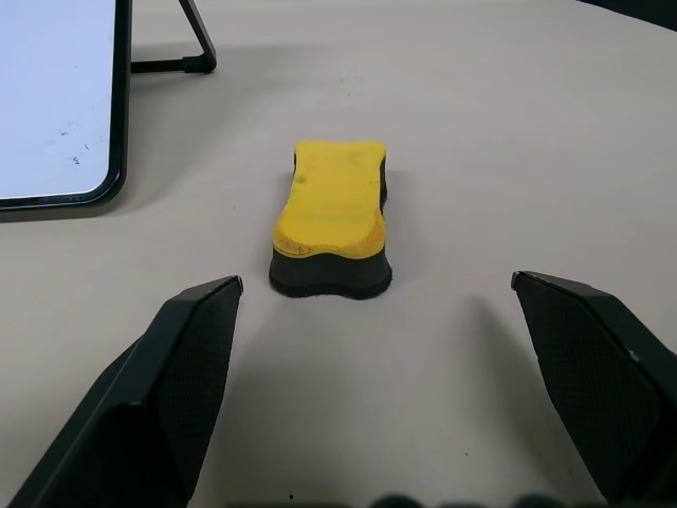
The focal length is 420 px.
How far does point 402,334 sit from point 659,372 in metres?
0.060

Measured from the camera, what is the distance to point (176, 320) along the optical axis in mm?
71

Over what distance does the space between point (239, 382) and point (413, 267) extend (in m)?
0.062

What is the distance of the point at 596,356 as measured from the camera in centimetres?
6.9

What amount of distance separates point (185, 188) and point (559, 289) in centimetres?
13.4

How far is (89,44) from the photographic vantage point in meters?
0.165

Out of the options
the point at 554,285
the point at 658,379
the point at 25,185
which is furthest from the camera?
the point at 25,185

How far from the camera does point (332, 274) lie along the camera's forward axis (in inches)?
4.56

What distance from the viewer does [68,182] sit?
0.145 meters

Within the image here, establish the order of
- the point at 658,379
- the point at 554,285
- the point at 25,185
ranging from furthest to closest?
the point at 25,185 > the point at 554,285 > the point at 658,379

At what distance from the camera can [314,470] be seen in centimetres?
8.6

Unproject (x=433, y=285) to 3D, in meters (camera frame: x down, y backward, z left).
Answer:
(0.009, -0.125, -0.030)

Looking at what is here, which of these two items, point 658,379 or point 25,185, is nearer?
point 658,379

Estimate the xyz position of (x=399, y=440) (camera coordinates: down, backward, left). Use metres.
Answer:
(0.041, -0.091, -0.014)

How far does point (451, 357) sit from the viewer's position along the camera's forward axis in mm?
106

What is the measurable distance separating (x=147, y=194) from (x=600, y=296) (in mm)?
153

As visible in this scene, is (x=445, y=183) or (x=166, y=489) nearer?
(x=166, y=489)

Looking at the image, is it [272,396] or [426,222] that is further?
[426,222]

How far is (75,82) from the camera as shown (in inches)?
6.25

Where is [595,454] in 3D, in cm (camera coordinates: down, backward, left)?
(3.4, -7.0, -4.4)

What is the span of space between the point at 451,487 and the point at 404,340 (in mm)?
37

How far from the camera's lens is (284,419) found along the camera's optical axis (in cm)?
9.4

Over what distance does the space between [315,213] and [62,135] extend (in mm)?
103
